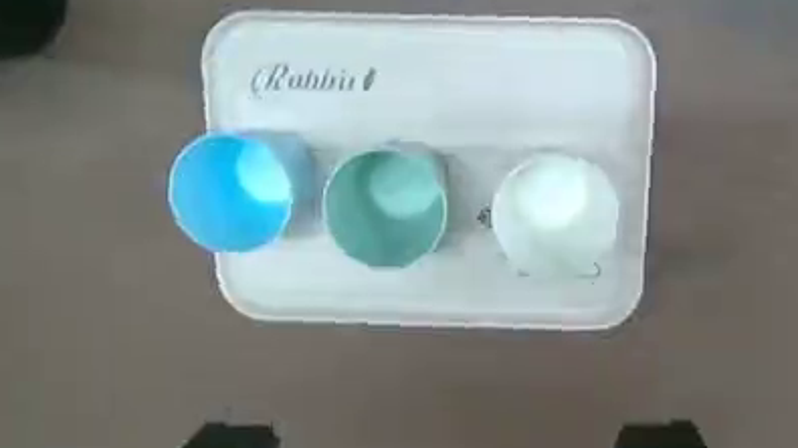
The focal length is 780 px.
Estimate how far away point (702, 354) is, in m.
0.58
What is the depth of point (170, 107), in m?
0.55
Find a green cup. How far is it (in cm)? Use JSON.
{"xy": [386, 204], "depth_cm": 55.0}
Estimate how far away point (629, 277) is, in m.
0.57
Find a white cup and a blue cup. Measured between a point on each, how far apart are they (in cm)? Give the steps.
White cup: at (556, 212), depth ≈ 55.8 cm
Blue cup: at (237, 192), depth ≈ 52.6 cm
Offset in the image plane ≈ 21.7 cm
Depth offset = 55.8 − 52.6 = 3.2 cm
Total distance = √(offset in the image plane² + depth offset²) = √(21.7² + 3.2²) = 21.9 cm
